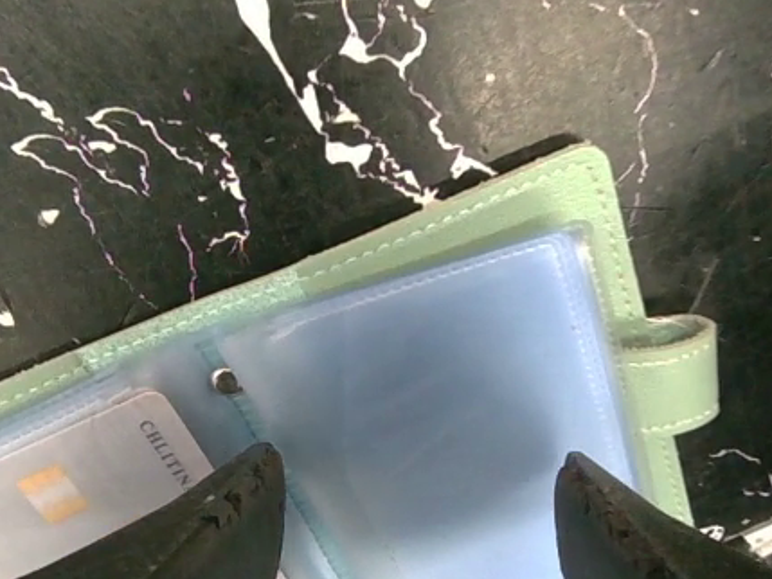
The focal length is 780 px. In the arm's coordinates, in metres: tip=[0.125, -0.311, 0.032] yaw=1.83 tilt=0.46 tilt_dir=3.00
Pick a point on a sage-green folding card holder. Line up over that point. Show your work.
Sage-green folding card holder: at (450, 353)
Spot straight below the gripper: (413, 458)
Error right in the picture ≈ 0.006 m
Error up in the picture ≈ 0.022 m
Picture right, in the arm's axes = (cos(yaw), sin(yaw)) = (cos(1.83), sin(1.83)) = (-0.256, 0.967)
Picture up, in the arm's axes = (-sin(yaw), cos(yaw)) = (-0.967, -0.256)
Move = error right × picture right + error up × picture up = 0.006 × (-0.256, 0.967) + 0.022 × (-0.967, -0.256) = (-0.023, 0.000) m
Goal = tip + move = (0.125, -0.311) + (-0.023, 0.000) = (0.102, -0.311) m
Distance to move = √((-0.023)² + 0.000²) = 0.023 m
Lined up already (within 0.02 m)? 0.023 ≥ 0.02, so no
